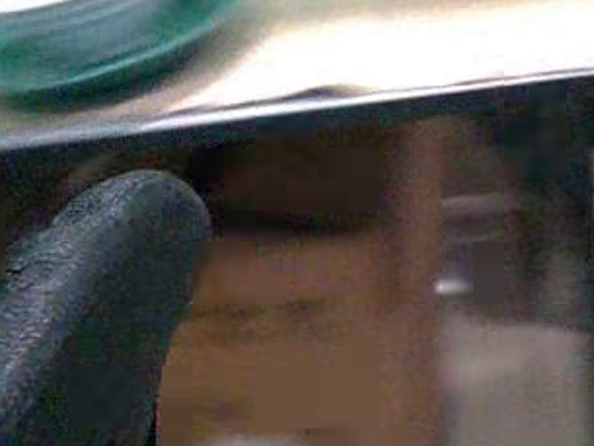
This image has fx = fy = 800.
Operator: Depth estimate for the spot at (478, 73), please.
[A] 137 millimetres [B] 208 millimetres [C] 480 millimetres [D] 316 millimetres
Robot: C
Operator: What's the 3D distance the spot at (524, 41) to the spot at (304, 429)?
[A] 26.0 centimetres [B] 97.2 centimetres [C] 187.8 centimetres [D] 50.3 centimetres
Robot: D
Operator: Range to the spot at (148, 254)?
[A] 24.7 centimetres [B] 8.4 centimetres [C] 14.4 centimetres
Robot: B
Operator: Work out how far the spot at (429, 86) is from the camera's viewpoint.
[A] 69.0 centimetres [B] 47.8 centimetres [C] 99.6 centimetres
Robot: B
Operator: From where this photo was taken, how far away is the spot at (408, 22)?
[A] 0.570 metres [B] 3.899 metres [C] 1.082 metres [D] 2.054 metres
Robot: A
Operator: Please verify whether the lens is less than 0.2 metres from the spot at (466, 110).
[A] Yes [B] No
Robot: B
